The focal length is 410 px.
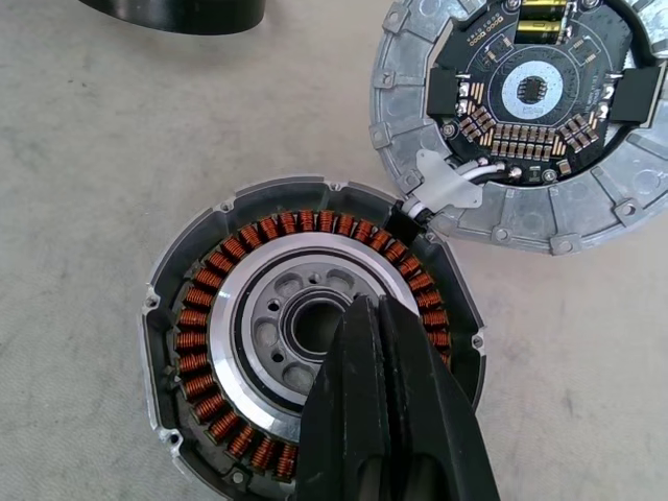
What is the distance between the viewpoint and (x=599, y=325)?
6.24 inches

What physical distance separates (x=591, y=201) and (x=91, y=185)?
6.37 inches

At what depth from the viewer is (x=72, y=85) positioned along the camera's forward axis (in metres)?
0.166

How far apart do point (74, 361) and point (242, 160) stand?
9.1 cm

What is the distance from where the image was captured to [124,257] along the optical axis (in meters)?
0.138

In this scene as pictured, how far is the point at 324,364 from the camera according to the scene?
0.250ft

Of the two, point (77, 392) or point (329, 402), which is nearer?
point (329, 402)

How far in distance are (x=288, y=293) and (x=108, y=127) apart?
0.105 m

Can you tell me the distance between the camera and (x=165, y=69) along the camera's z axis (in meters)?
0.179

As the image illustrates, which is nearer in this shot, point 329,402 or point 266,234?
point 329,402

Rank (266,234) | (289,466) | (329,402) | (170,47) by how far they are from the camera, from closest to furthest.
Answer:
(329,402)
(289,466)
(266,234)
(170,47)

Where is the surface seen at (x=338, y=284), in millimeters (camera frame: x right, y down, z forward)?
(3, 10, 119)

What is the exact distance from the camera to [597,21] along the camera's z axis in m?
0.109

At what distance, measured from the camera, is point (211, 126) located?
170mm

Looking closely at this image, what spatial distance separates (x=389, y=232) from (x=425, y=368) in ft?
0.228

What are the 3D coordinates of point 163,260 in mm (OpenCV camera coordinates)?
(-44, 3, 111)

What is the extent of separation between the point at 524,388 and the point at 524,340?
0.057ft

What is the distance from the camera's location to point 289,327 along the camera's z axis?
113 millimetres

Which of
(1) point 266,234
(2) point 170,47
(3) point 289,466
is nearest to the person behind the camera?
(3) point 289,466

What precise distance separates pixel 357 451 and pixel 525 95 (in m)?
0.107

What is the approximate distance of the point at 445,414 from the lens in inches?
2.53

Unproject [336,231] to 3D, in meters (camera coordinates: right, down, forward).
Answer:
(0.002, -0.005, 0.130)
